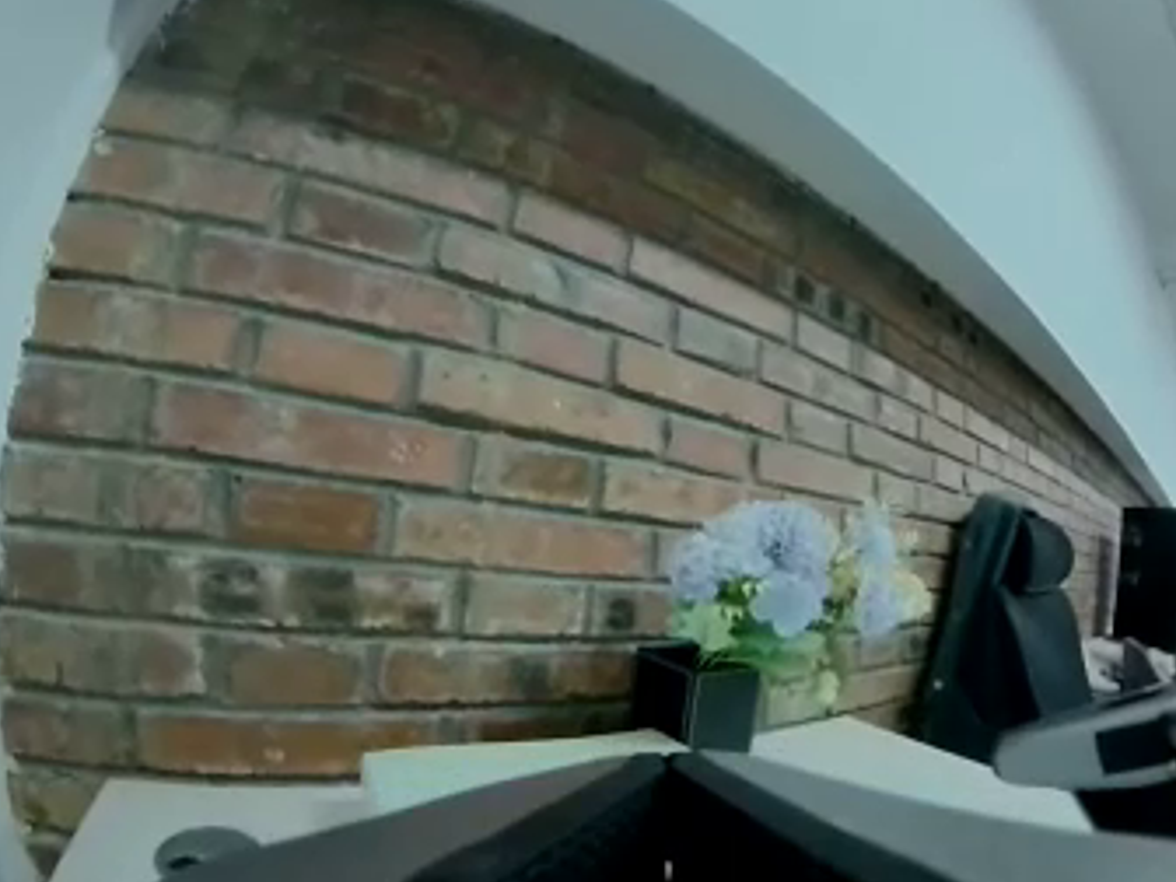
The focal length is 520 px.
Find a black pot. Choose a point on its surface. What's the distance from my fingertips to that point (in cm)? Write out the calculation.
Where the fingertips would meet: at (687, 721), depth ≈ 11.0 cm
Black pot: at (705, 698), depth ≈ 42.1 cm
Ahead = object depth − fingertip depth = 42.1 − 11.0 = 31.1 cm
Right of the fingertips ≈ 3.7 cm
Down from the fingertips ≈ 13.0 cm
Straight-line distance = √(ahead² + right² + down²) = √(31.1² + 3.7² + 13.0²) = 33.9 cm
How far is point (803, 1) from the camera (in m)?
0.433
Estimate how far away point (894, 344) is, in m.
0.748
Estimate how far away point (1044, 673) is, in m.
0.649
